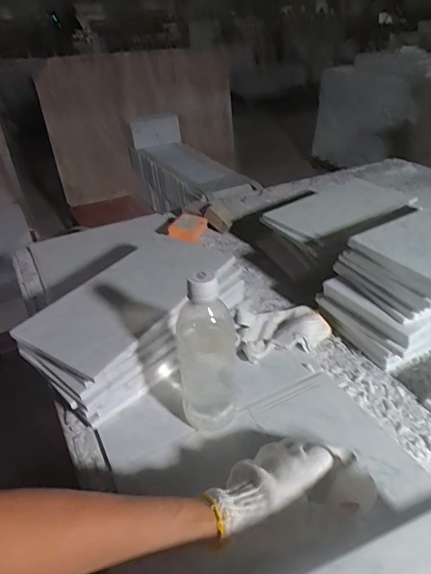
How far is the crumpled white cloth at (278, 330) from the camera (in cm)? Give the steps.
Edges: (236, 335), (332, 332)
Physical span ≈ 14.5 cm
Apparent span = √((332 − 236)² + (335 − 332)²) = 96 px
Focal length ≈ 410 px
Depth = focal length × physical span / apparent span = 410 × 14.5 / 96 = 61.9 cm
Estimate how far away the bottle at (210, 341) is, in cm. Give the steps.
Edges: (206, 270), (206, 431)
Physical span ≈ 17.9 cm
Apparent span = 431 − 270 = 161 px
Depth = focal length × physical span / apparent span = 410 × 17.9 / 161 = 45.6 cm
